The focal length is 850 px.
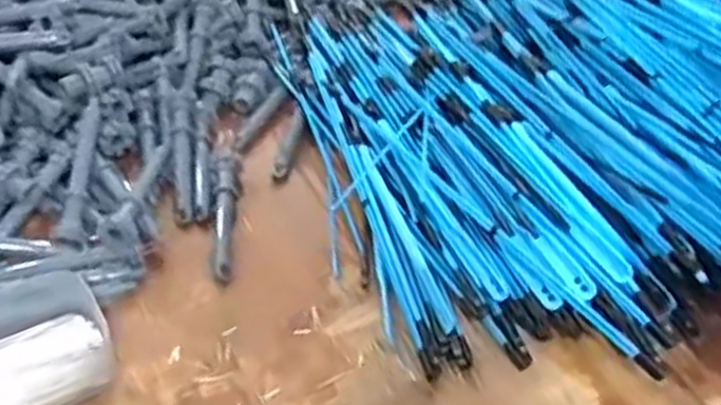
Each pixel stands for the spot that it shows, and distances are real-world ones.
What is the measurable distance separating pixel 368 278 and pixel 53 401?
184 mm

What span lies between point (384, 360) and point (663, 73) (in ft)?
0.858

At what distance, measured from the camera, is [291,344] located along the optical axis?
1.536 ft

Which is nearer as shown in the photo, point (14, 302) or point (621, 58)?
point (14, 302)

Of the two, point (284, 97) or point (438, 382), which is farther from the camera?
point (284, 97)

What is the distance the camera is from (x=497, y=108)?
0.528 meters

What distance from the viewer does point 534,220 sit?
1.566ft

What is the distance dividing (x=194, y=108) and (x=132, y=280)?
0.141 metres

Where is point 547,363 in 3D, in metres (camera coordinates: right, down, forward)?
(0.106, 0.091, 0.467)

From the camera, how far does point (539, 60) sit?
558mm

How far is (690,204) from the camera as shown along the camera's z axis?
0.489 meters

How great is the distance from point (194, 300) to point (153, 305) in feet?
0.076

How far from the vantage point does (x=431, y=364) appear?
1.499 feet

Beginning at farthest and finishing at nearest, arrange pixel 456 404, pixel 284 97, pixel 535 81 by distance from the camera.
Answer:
pixel 284 97 → pixel 535 81 → pixel 456 404

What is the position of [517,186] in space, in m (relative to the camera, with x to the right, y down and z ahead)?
(0.092, -0.009, 0.493)

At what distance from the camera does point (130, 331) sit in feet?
1.546

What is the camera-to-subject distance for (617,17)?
1.890 ft

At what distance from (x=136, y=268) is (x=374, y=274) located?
0.454 feet

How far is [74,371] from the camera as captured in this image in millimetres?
448

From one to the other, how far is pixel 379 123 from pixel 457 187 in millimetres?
74

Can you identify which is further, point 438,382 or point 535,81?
point 535,81

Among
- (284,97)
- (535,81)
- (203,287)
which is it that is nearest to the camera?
(203,287)

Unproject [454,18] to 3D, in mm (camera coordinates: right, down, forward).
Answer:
(64, -124, 584)
